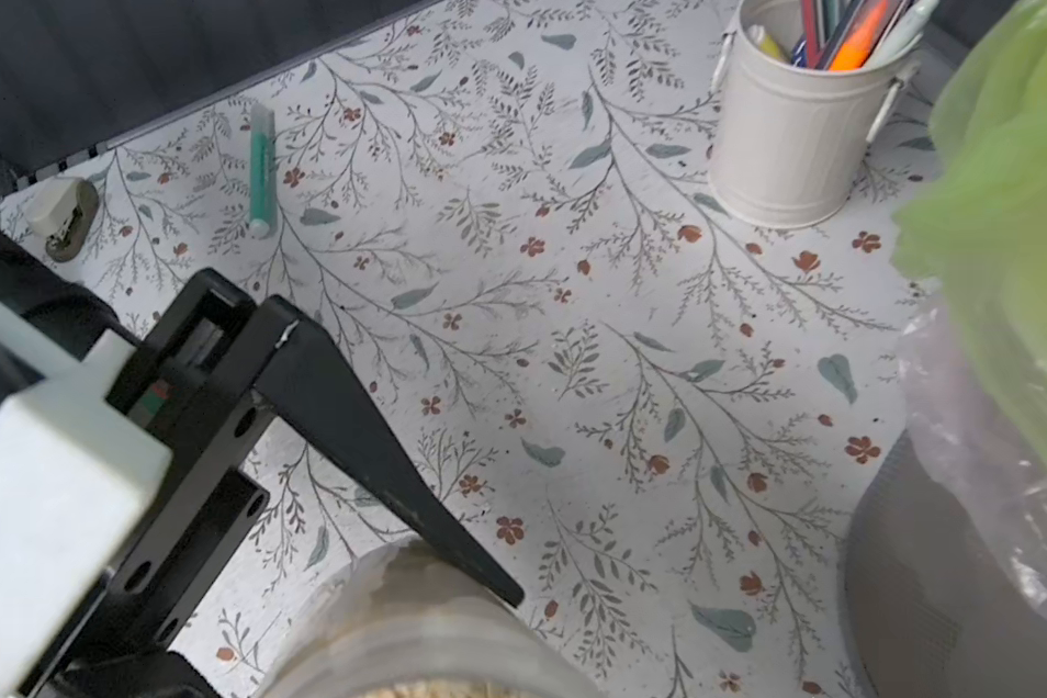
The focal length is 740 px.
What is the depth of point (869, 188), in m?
0.495
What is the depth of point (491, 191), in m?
0.553
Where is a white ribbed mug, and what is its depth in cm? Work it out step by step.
Position in the image: (798, 120)
Endpoints: (717, 67), (866, 148)
Apparent span = √((866 − 717)² + (148 − 67)²) = 170 px
Actual span ≈ 9.9 cm
Distance = focal length × actual span ÷ apparent span = 740 × 9.9 ÷ 170 = 43.1 cm
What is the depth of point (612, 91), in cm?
58.1
